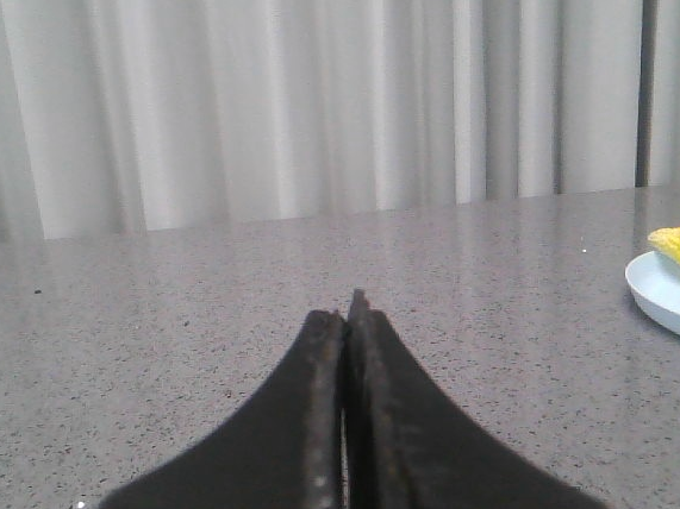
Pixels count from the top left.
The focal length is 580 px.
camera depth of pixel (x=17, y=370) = 16.0 inches
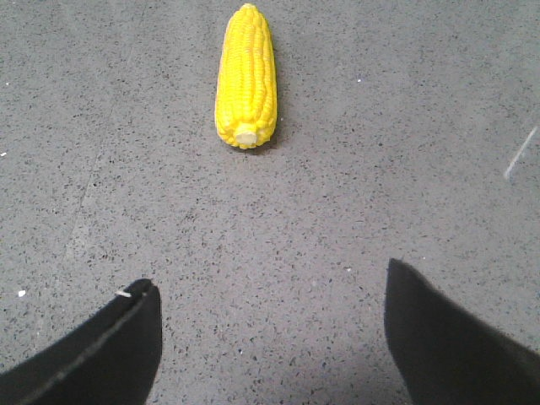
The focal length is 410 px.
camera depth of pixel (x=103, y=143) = 13.9 inches
